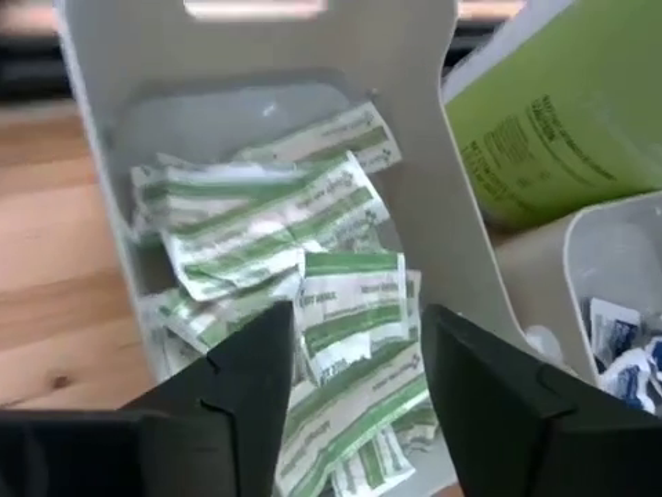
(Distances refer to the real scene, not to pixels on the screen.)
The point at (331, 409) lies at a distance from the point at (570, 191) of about 142 millimeters.
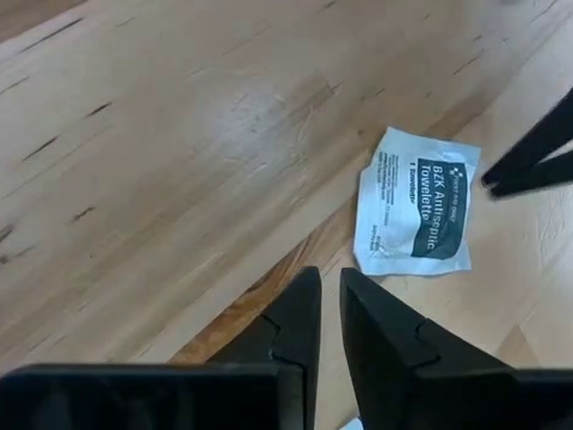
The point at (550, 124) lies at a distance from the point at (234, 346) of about 105 millimeters.
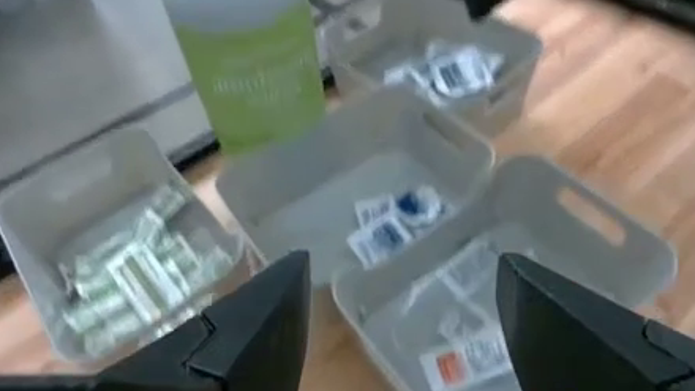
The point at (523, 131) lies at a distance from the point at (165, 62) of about 2014 millimeters.
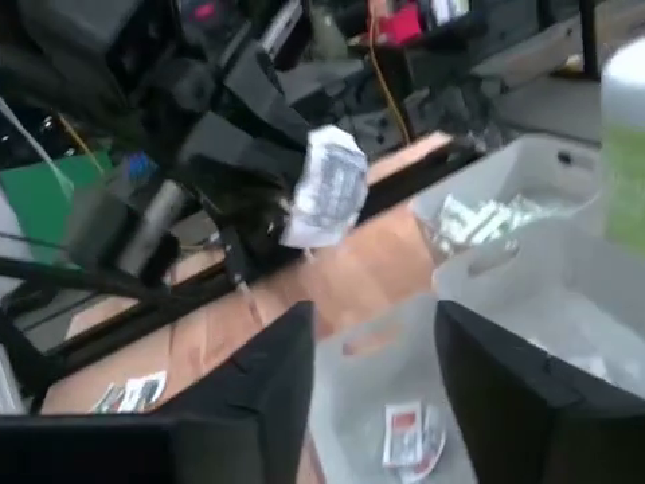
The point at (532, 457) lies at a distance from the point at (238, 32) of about 223 millimeters.
